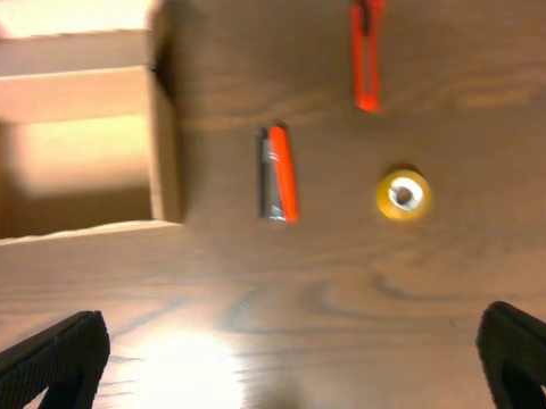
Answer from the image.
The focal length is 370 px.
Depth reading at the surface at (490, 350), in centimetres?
About 8.8 centimeters.
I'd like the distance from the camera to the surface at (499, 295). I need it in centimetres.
Roughly 41.8 centimeters.
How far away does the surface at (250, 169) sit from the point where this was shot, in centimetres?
The depth is 41.8 centimeters.
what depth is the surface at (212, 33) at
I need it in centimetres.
It's roughly 43.0 centimeters from the lens.
